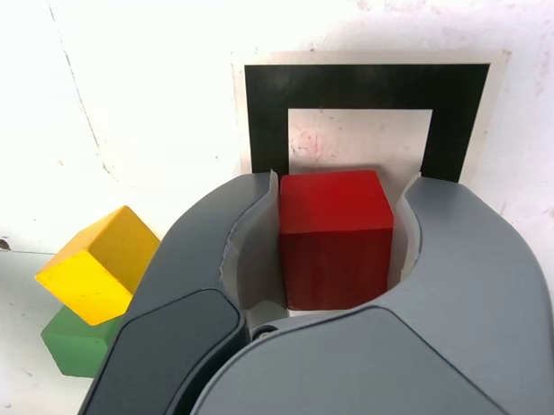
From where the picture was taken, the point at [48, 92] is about 163 millimeters away.
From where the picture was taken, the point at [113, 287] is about 169 millimeters away.
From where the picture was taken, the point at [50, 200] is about 196 millimeters away.
